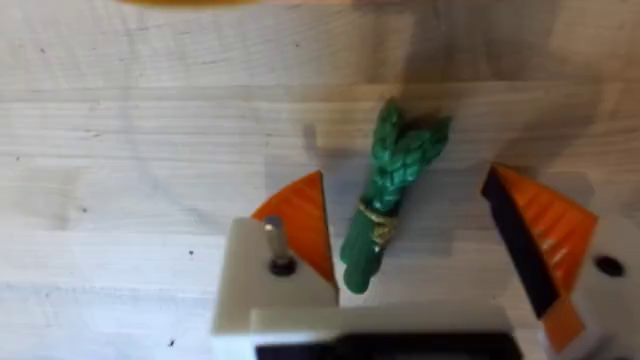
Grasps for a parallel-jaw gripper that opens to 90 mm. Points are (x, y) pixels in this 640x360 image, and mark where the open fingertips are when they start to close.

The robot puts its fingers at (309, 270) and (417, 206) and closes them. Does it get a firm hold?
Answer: No

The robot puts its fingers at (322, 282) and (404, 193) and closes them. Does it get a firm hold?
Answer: No

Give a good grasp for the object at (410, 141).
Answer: [[343, 184], [419, 212]]

